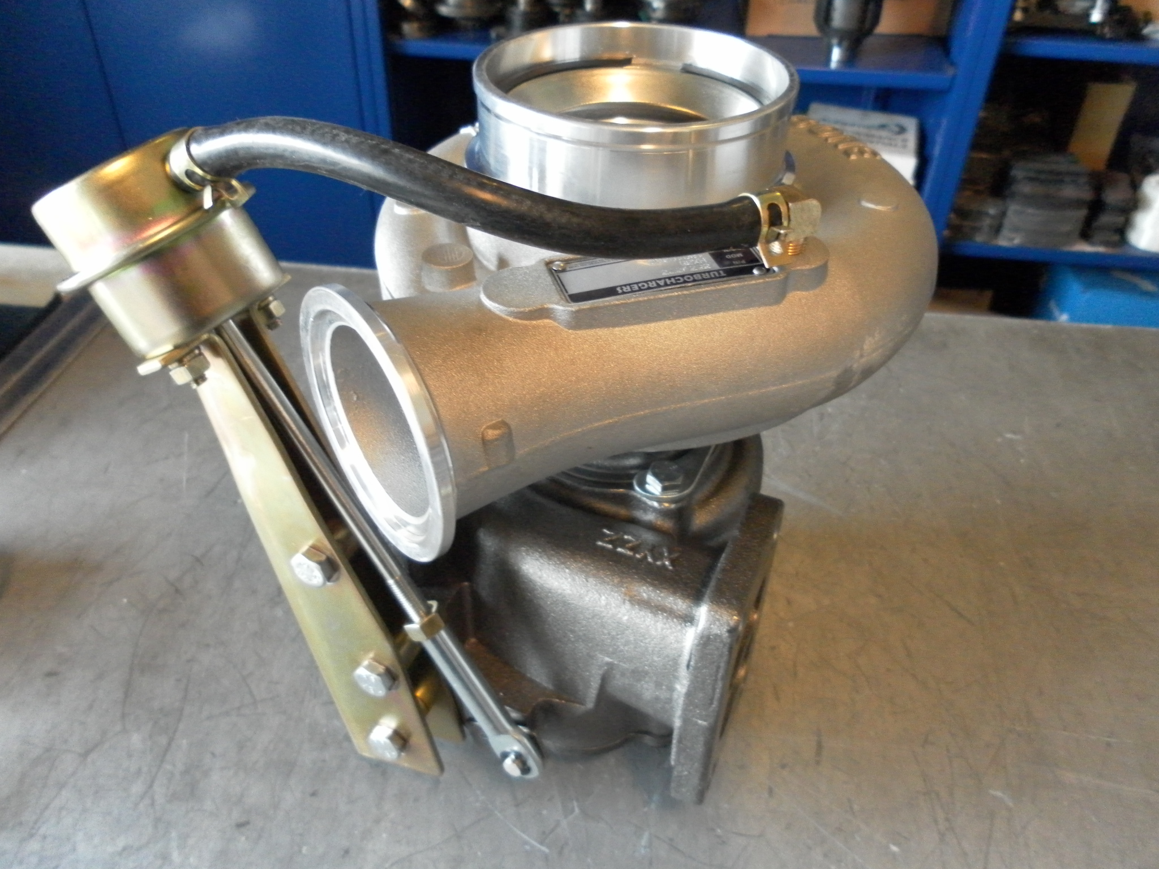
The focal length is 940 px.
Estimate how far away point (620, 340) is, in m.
0.272
